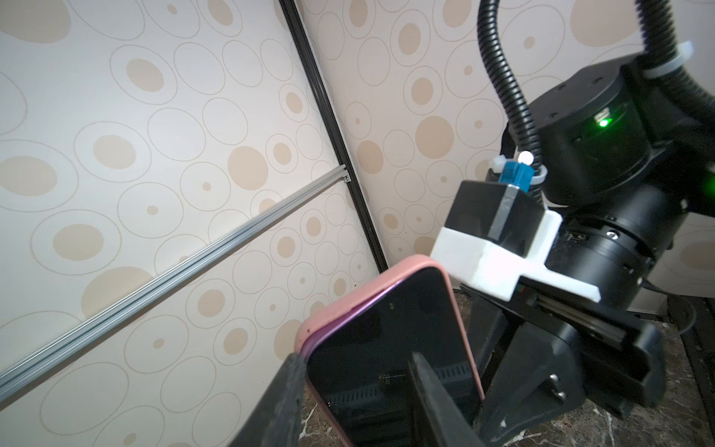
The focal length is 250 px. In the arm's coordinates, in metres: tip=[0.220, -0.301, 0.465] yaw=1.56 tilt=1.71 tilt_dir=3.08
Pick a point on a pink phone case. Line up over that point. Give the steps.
Pink phone case: pixel (350, 306)
Spot straight below the gripper: (352, 368)
Offset right in the picture ≈ 0.006 m
Offset up in the picture ≈ 0.010 m
Picture right, in the arm's axes = (cos(yaw), sin(yaw)) = (cos(1.56), sin(1.56)) = (0.011, 1.000)
Picture up, in the arm's axes = (-sin(yaw), cos(yaw)) = (-1.000, 0.011)
Move = offset right × picture right + offset up × picture up = 0.006 × (0.011, 1.000) + 0.010 × (-1.000, 0.011) = (-0.010, 0.006) m
New position = tip + move = (0.220, -0.301) + (-0.010, 0.006) = (0.210, -0.295) m
Length of the move = √((-0.010)² + 0.006²) = 0.012 m
Already lined up (within 0.02 m)? 0.012 < 0.02, so yes
